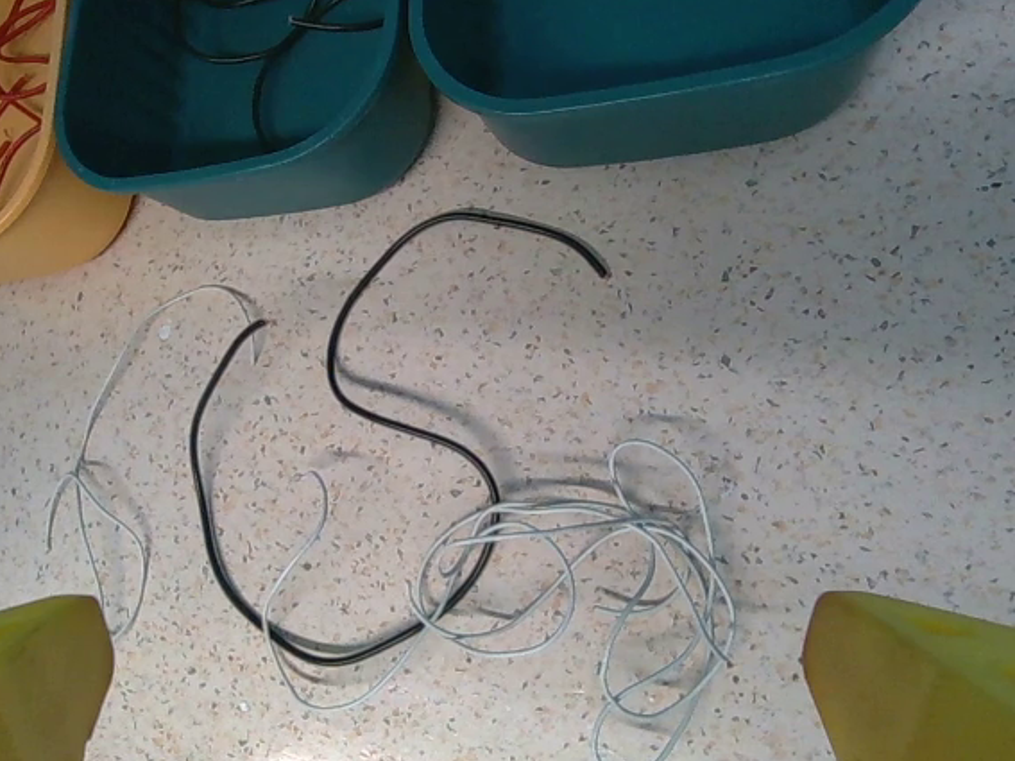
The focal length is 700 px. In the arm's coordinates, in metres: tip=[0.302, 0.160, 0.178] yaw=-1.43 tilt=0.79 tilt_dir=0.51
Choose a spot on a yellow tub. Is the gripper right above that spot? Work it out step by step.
Yellow tub: pixel (51, 224)
Where the gripper would land: (616, 585)
Error right in the picture ≈ -0.239 m
Error up in the picture ≈ 0.160 m
Picture right, in the arm's axes = (cos(yaw), sin(yaw)) = (cos(-1.43), sin(-1.43)) = (0.140, -0.990)
Picture up, in the arm's axes = (-sin(yaw), cos(yaw)) = (0.990, 0.140)
Move = error right × picture right + error up × picture up = -0.239 × (0.140, -0.990) + 0.160 × (0.990, 0.140) = (0.125, 0.259) m
Goal = tip + move = (0.302, 0.160) + (0.125, 0.259) = (0.427, 0.419) m
Length of the move = √(0.125² + 0.259²) = 0.288 m
Lined up (within 0.02 m)? 0.288 ≥ 0.02, so no
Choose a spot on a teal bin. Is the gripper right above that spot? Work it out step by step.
Teal bin: pixel (598, 49)
Where the gripper would land: (616, 585)
Error right in the picture ≈ 0.010 m (measured parallel to the ground, though from here the point appears left of the landing spot)
Error up in the picture ≈ 0.210 m
Picture right, in the arm's axes = (cos(yaw), sin(yaw)) = (cos(-1.43), sin(-1.43)) = (0.140, -0.990)
Picture up, in the arm's axes = (-sin(yaw), cos(yaw)) = (0.990, 0.140)
Move = error right × picture right + error up × picture up = 0.010 × (0.140, -0.990) + 0.210 × (0.990, 0.140) = (0.209, 0.020) m
Goal = tip + move = (0.302, 0.160) + (0.209, 0.020) = (0.511, 0.180) m
Length of the move = √(0.209² + 0.020²) = 0.210 m
Lined up (within 0.02 m)? 0.210 ≥ 0.02, so no
